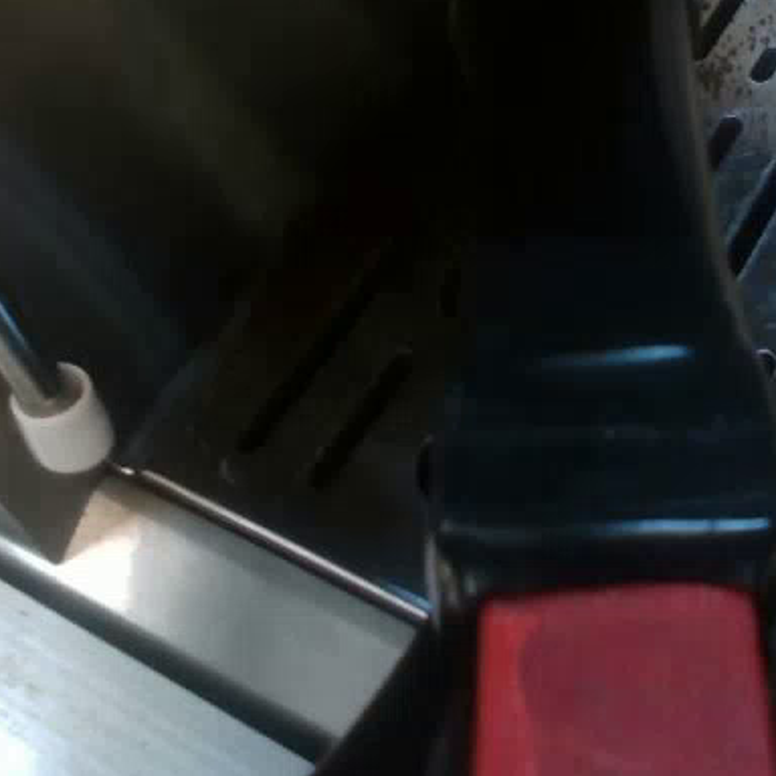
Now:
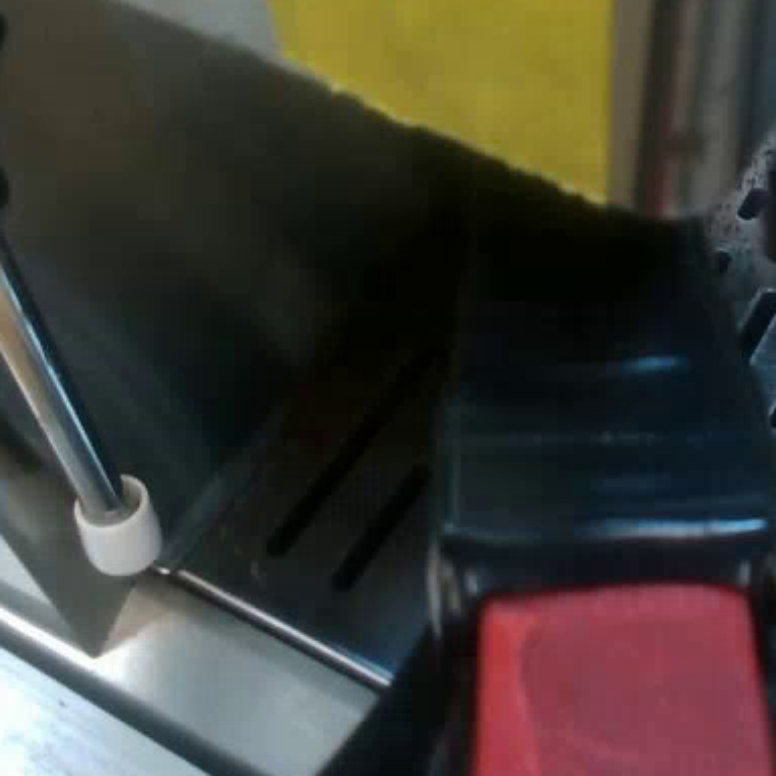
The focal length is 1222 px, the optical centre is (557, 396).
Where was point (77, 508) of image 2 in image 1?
[13, 399]
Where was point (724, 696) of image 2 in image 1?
moved
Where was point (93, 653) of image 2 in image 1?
[54, 558]
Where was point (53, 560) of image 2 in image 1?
out of view
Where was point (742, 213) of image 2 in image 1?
[755, 75]
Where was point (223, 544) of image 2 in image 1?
[190, 442]
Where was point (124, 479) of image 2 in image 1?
[62, 367]
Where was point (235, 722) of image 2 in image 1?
[205, 629]
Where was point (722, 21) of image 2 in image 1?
out of view
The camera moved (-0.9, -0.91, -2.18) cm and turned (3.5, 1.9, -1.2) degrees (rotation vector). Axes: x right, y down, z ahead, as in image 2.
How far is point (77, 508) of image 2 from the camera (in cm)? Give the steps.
Same point in image 1: (13, 399)
Lens distortion: small
Corrected for the turn = (13, 399) rotated by (-3.5, -1.9, 1.2) degrees = (-38, 462)
Parallax in x = -38 - 77 = -115 px
Pixels from centre = -38 - 557 = -595 px
Depth = (focal length * move right - pixels from centre * move ahead) / parallax = (1222 * (-0.9) - (-595) * (-2.18)) / (-115) = (-1099.8 - 1297.1) / (-115) = -2396.9 / (-115) = 20.8 cm
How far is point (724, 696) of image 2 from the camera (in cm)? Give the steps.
Same point in image 1: it moved, so can't triangulate
Depth by eye: about 9.0 cm
